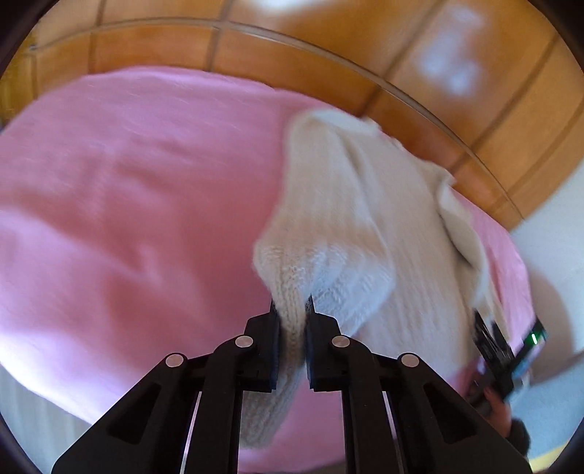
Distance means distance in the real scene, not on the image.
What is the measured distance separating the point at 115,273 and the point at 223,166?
0.159 meters

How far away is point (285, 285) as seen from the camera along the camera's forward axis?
118 millimetres

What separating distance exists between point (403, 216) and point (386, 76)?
1.200ft

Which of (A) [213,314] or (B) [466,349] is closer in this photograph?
(A) [213,314]

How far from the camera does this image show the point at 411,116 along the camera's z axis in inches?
18.35

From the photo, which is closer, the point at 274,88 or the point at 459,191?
the point at 274,88

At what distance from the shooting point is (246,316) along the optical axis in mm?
161

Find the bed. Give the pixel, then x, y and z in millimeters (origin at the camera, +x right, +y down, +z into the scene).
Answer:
(128, 201), at (-151, -40, 165)

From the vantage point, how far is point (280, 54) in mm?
362

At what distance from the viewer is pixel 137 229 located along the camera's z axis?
15.7 cm

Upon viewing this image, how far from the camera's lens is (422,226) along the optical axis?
0.318m

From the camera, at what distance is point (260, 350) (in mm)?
75

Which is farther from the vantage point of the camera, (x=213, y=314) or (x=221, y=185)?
(x=221, y=185)

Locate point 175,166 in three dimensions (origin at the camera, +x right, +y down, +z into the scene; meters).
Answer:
(-0.125, -0.083, 0.207)

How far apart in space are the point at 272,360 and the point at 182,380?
3.2cm

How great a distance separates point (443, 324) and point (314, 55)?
555mm

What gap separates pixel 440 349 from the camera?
0.208m

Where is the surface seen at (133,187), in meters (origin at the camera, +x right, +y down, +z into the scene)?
(-0.154, -0.055, 0.173)
